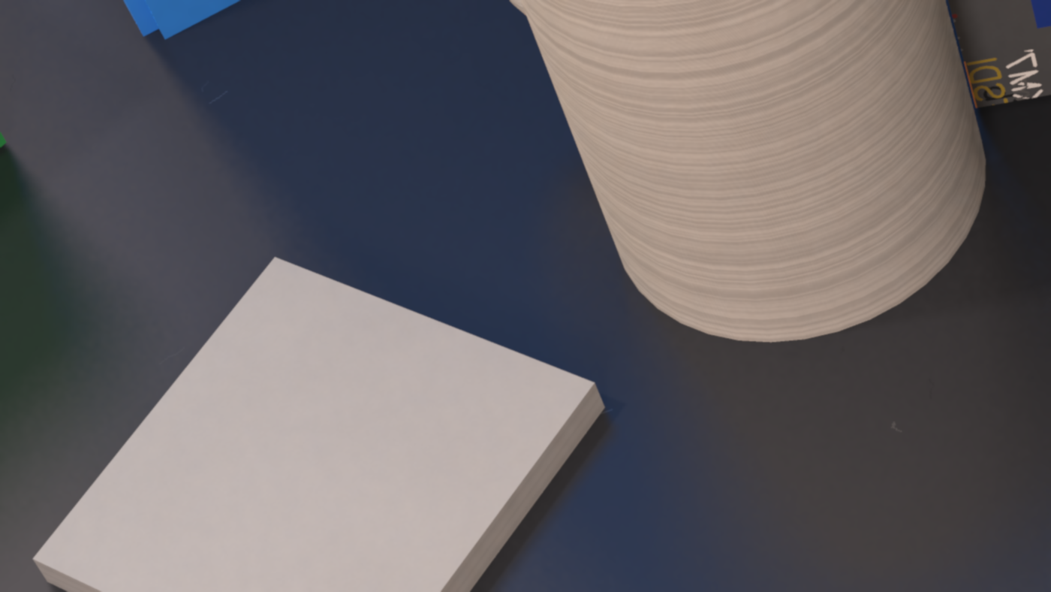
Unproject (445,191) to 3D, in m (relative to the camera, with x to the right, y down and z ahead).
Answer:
(-0.015, -0.020, 0.679)

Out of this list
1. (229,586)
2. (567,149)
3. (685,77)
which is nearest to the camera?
(685,77)

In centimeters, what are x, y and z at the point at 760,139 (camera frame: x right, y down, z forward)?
(3.9, -2.6, 59.5)

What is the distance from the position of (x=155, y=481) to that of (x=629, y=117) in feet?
0.37

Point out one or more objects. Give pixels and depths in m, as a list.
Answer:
- tile (325,455): 0.637 m

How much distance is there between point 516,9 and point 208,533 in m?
0.13

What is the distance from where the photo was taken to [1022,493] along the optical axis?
601 millimetres

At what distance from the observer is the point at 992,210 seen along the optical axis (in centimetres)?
64.1

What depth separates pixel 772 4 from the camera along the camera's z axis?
573mm

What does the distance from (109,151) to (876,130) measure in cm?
17.6

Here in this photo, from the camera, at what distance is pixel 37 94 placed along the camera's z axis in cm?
72.6

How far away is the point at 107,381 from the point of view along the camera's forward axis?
0.67 meters

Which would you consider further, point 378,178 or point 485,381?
point 378,178

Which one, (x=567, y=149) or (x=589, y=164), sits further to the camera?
(x=567, y=149)

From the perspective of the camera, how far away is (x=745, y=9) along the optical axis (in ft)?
1.88

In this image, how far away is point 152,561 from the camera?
0.63 m

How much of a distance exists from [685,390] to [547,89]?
0.08 m

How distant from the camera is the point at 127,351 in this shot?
67.5cm
